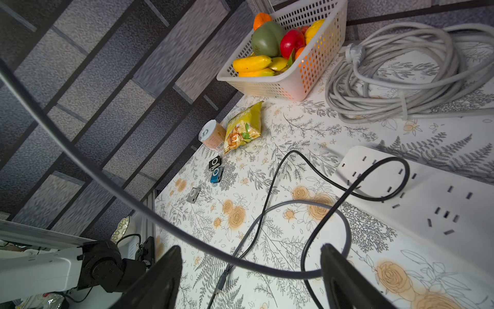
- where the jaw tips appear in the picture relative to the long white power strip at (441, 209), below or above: below
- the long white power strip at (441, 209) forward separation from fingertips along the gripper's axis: 71 mm
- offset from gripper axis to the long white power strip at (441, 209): 192 mm right / 35 mm down
